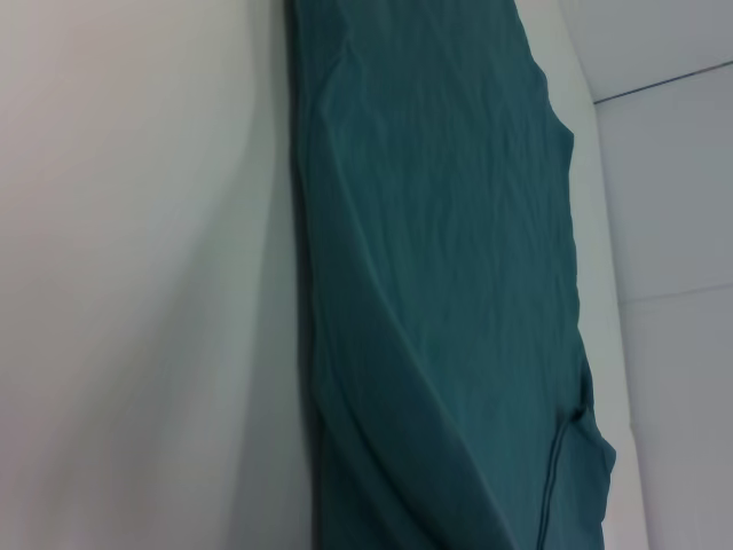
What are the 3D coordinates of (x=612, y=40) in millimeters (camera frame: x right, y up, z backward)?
(393, 371, -1092)

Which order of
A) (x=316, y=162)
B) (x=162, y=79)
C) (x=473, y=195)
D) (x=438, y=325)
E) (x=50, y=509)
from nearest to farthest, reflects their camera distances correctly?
(x=50, y=509)
(x=162, y=79)
(x=316, y=162)
(x=438, y=325)
(x=473, y=195)

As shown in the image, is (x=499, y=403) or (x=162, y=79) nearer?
(x=162, y=79)

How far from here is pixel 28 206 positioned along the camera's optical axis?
0.161 meters

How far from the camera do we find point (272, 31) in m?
0.275

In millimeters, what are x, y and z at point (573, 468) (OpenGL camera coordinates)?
(168, -147, -549)

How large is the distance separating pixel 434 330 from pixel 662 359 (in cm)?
69.8

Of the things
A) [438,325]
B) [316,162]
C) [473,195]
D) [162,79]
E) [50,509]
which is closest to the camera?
[50,509]

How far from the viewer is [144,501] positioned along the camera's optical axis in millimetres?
174

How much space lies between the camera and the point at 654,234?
1039mm

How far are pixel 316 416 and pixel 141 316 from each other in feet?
0.285

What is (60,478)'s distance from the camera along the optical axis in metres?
0.154

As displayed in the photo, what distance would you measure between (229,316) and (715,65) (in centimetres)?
113.3

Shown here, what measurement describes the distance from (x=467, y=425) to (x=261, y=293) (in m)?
0.181

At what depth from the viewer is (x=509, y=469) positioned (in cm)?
42.2

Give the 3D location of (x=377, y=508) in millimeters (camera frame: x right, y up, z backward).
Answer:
(7, -81, -247)

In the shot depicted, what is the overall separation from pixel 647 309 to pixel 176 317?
91.4 cm

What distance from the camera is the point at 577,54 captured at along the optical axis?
3.669 ft

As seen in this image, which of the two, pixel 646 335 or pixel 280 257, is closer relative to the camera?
pixel 280 257

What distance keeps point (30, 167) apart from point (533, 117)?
0.597 m

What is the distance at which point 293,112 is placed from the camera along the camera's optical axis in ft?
0.913

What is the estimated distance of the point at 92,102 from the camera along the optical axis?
185 mm

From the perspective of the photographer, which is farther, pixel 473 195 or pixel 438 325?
pixel 473 195
